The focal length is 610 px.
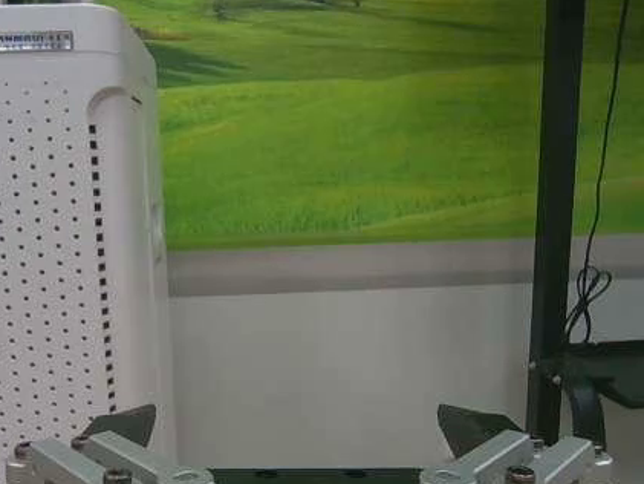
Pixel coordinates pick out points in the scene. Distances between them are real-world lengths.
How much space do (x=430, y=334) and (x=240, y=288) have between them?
366 mm

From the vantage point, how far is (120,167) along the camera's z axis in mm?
560

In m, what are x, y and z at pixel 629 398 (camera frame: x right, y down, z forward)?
(0.434, 0.223, 0.881)

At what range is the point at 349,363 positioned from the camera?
3.733ft

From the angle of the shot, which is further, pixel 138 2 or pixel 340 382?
pixel 340 382

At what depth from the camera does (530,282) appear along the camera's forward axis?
115.8 centimetres

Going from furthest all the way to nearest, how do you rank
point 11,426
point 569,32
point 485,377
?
point 485,377
point 569,32
point 11,426

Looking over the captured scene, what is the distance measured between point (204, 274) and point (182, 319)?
0.301 ft

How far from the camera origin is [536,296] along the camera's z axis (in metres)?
1.033

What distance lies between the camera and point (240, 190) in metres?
1.076

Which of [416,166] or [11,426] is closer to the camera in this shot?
[11,426]

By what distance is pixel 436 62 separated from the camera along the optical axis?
3.576 ft

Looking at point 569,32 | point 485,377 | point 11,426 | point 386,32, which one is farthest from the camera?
point 485,377

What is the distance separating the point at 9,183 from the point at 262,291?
61.8cm

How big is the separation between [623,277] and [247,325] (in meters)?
0.710

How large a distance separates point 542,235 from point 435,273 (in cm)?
20.3

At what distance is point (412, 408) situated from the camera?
1163 mm

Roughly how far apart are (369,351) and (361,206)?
273 mm

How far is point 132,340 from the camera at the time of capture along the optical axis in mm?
581

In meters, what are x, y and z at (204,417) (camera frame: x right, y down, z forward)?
(-0.224, 0.334, 1.118)

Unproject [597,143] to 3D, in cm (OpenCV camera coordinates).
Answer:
(49.1, -17.5, 113.9)

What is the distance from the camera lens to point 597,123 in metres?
1.134

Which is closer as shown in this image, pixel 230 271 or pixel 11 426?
pixel 11 426
